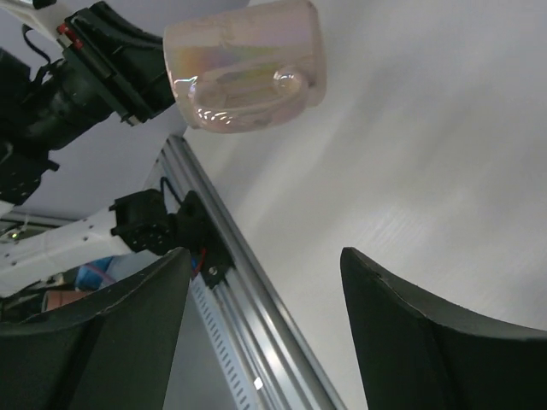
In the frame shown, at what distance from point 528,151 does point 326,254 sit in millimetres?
217

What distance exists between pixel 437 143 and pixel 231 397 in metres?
0.427

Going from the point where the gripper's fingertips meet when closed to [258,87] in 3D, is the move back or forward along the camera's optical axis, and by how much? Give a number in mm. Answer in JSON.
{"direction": "forward", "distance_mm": 94}

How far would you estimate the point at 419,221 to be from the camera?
1.054ft

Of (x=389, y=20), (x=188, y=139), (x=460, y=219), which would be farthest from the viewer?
(x=188, y=139)

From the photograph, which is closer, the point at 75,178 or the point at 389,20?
the point at 389,20

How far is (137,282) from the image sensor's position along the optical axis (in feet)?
0.323

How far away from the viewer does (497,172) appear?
28.0 cm

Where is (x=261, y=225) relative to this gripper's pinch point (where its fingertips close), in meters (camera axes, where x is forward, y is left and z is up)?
(0.342, 0.013, -0.005)

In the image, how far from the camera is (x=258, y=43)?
238mm

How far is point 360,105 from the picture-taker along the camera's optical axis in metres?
0.395

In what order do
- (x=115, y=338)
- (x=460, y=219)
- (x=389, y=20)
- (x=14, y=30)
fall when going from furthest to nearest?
(x=14, y=30)
(x=389, y=20)
(x=460, y=219)
(x=115, y=338)

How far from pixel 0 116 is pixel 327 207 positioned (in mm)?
343

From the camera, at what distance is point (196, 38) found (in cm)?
24.1

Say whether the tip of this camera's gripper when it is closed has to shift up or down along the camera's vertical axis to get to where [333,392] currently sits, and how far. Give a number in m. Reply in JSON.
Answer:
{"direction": "down", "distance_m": 0.179}

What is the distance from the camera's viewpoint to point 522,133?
0.887 ft

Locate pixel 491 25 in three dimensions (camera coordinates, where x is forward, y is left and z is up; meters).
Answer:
(0.301, -0.199, 0.166)

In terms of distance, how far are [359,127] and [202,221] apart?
1.047ft

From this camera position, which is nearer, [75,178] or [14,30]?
[14,30]

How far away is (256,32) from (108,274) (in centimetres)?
79.7

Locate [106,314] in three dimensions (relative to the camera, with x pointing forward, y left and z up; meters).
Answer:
(0.074, 0.037, -0.024)

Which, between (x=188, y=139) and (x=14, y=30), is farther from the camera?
(x=188, y=139)

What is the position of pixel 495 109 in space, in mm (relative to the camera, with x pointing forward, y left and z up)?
(288, -193, 85)

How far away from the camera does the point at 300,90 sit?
24.2cm

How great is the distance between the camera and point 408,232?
0.327 metres

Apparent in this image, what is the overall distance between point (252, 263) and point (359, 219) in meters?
0.188

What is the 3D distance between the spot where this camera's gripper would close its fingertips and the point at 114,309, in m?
0.078
